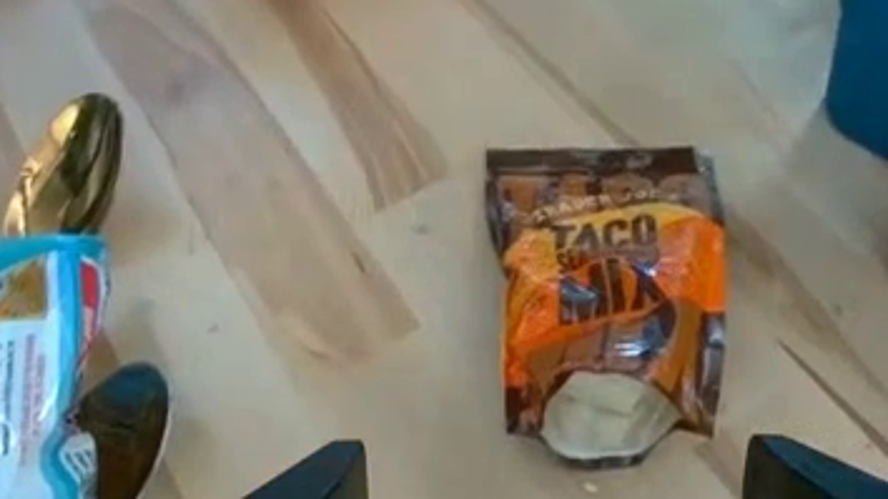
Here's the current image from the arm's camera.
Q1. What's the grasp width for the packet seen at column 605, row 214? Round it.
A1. approximately 6 centimetres

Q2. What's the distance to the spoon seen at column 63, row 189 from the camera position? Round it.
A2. approximately 27 centimetres

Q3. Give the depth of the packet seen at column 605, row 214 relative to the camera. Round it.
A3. approximately 27 centimetres

